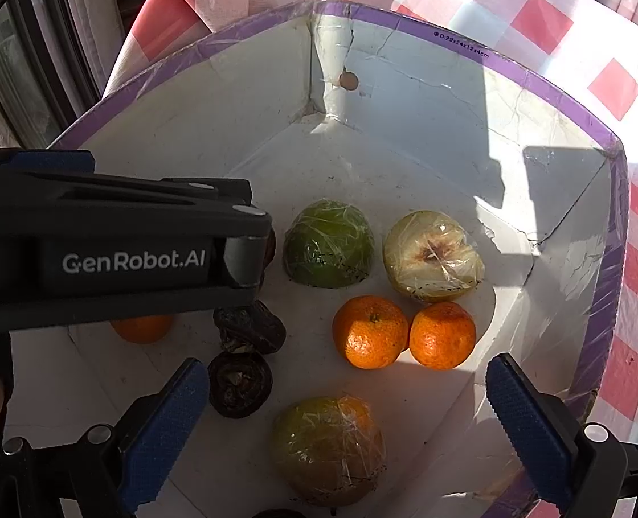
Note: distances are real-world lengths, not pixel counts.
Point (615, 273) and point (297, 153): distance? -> around 25.1 centimeters
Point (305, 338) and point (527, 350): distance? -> around 12.7 centimeters
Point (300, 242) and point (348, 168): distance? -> around 9.7 centimeters
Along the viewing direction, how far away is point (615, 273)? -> around 9.8 centimeters
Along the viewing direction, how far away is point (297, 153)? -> around 29.0 centimeters
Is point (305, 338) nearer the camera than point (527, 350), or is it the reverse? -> point (527, 350)
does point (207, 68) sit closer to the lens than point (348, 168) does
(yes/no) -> yes
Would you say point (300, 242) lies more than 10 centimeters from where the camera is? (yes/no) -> yes
